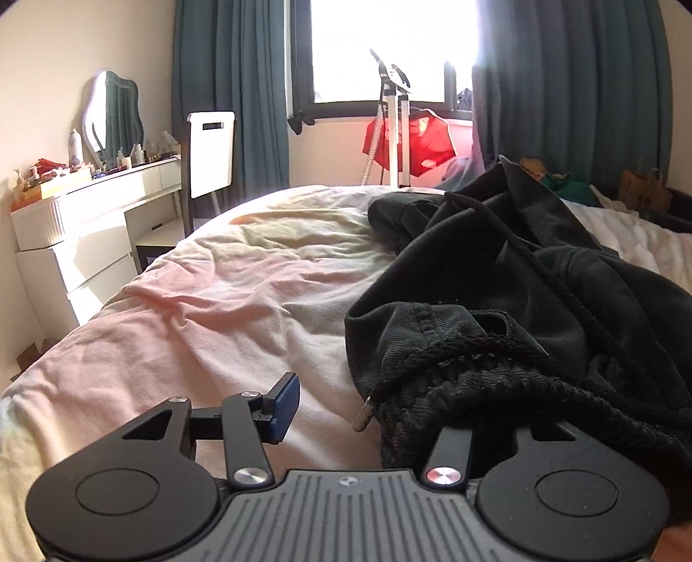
Input: Kindly provide the distance between pixel [189, 376] and pixel [174, 163]. Report lengths in meters.
Output: The 3D distance between pixel [189, 376] and pixel [174, 163] comes to 1.45 meters.
Input: Kindly provide the distance between pixel [401, 185] and pixel [203, 269]. Report lengths in meters.
Output: The 3D distance between pixel [401, 185] and pixel [203, 269] comes to 1.15 meters.
Input: Kindly provide the distance between pixel [516, 159] and pixel [95, 306]. Report lengths in meters.
Output: The 3D distance between pixel [516, 159] and pixel [95, 306] comes to 1.99 meters.
Input: What depth would a depth sensor at the camera report for pixel [95, 306]? Report lengths in meters.
Output: The picture puts pixel [95, 306] at a depth of 0.95 meters.
Input: hey which is further back, pixel [189, 376] or pixel [208, 202]
Output: Of pixel [189, 376] and pixel [208, 202], the one sitting further away is pixel [208, 202].
Input: If you measured from the camera, would pixel [401, 185] or pixel [203, 269] be closer?
Output: Of pixel [401, 185] and pixel [203, 269], nearest the camera position is pixel [203, 269].
Input: From the camera, how far is pixel [174, 163]? Report lengths in meters.
Output: From the lens, pixel [174, 163] is about 1.34 meters away.
